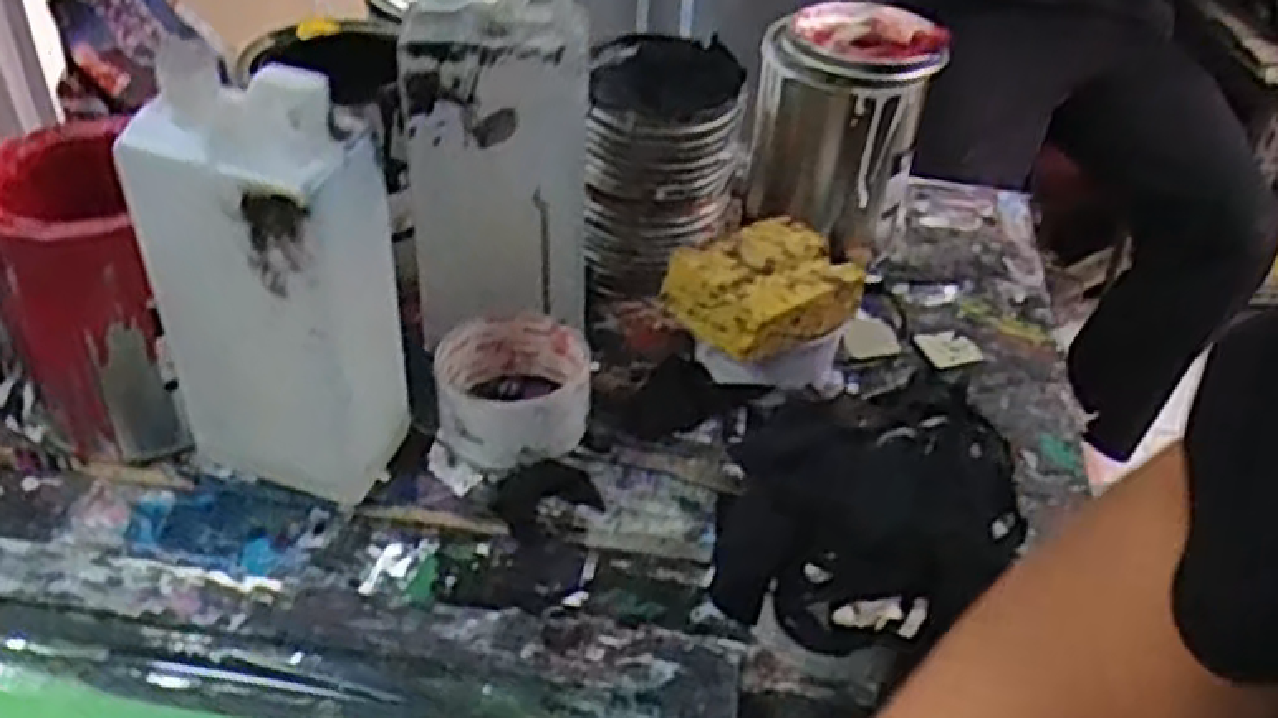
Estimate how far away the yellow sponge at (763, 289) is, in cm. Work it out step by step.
Opposite edges: (679, 325), (856, 263)
Physical span ≈ 10.3 cm
Span in pixels = sqrt((856 - 679)^2 + (325 - 263)^2) = 188 px
Focal length ≈ 1110 px
Distance = focal length * physical span / span in pixels = 1110 * 10.3 / 188 = 60.8 cm
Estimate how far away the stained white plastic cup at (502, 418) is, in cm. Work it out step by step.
Opposite edges: (435, 391), (591, 391)
Physical span ≈ 8.4 cm
Span in pixels = 591 - 435 = 156 px
Distance = focal length * physical span / span in pixels = 1110 * 8.4 / 156 = 59.8 cm
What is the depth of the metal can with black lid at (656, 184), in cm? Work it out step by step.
Opposite edges: (668, 35), (653, 297)
Physical span ≈ 16.4 cm
Span in pixels = sqrt((668 - 653)^2 + (297 - 35)^2) = 262 px
Distance = focal length * physical span / span in pixels = 1110 * 16.4 / 262 = 69.5 cm
